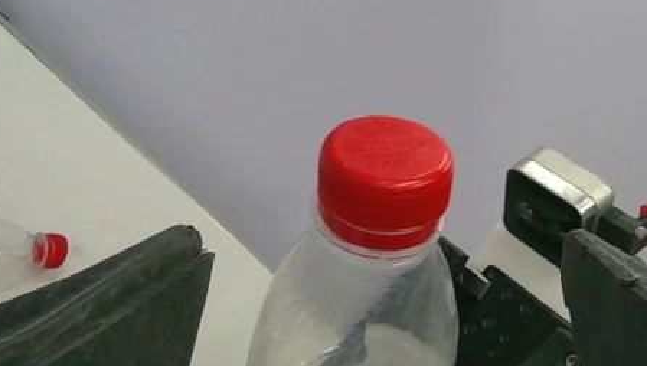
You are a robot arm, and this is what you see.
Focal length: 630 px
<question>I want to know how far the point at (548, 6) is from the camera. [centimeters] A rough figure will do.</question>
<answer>Close to 66 centimeters.</answer>
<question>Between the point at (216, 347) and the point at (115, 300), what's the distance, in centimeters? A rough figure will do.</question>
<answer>Estimated: 59 centimeters.</answer>
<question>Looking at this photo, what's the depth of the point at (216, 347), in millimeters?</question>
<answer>Somewhere near 670 millimeters.</answer>
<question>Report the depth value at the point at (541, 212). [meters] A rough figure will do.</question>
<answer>Close to 0.26 meters.</answer>
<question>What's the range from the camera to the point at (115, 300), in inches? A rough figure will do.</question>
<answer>Roughly 4 inches.</answer>
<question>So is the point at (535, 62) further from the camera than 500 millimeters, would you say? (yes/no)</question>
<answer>Yes.</answer>
